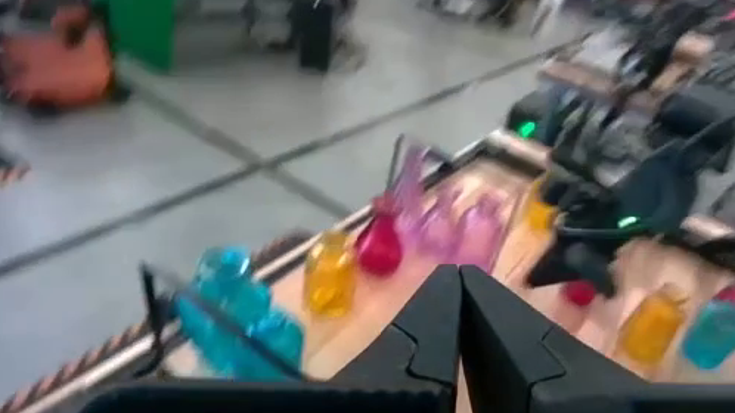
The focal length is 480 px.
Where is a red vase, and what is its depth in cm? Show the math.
Pixel: (378, 244)
Opposite edges: (372, 206), (383, 276)
Apparent size = sqrt((383 - 372)^2 + (276 - 206)^2) = 71 px
Actual size: about 9.7 cm
Distance = focal length * actual size / apparent size = 480 * 9.7 / 71 = 65.6 cm
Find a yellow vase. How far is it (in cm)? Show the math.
Pixel: (329, 263)
Opposite edges: (306, 274), (354, 274)
Apparent size = 354 - 306 = 48 px
Actual size: about 5.5 cm
Distance = focal length * actual size / apparent size = 480 * 5.5 / 48 = 55.0 cm
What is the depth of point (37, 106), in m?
2.513
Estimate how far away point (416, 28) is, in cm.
534.0
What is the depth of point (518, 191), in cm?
101.3
